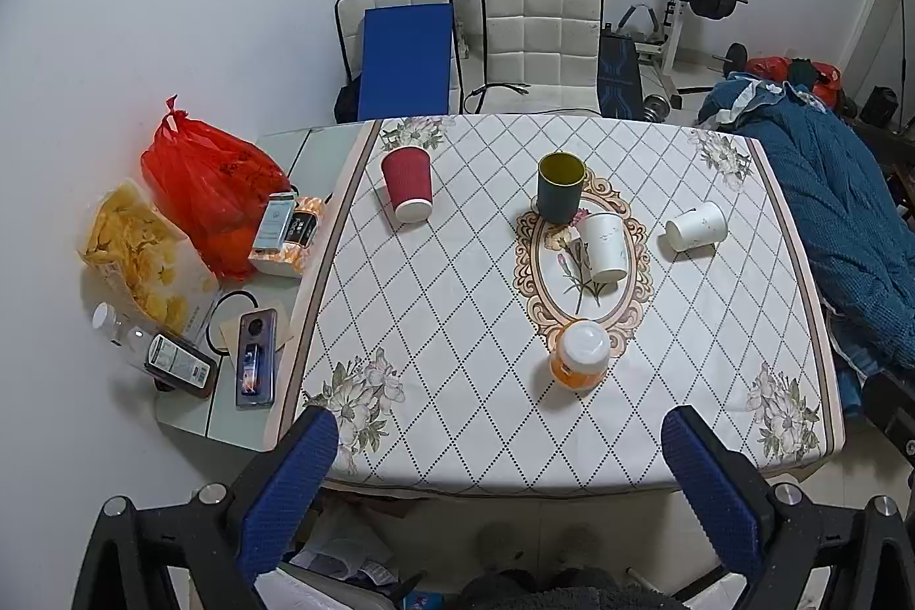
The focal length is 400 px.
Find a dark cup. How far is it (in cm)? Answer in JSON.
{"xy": [561, 187], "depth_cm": 56.7}
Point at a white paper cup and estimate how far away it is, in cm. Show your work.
Location: (605, 247)
Edge pixels: (597, 213), (616, 282)
Apparent span = sqrt((616 - 597)^2 + (282 - 213)^2) = 72 px
True span ≈ 10.8 cm
Distance from the camera = focal length * true span / apparent span = 400 * 10.8 / 72 = 60.0 cm
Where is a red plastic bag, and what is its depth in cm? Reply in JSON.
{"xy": [209, 187], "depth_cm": 54.1}
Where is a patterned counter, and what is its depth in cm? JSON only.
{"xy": [469, 305], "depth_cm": 59.9}
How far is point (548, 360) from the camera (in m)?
0.555
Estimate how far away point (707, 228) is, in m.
0.584
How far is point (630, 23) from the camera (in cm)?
200.1
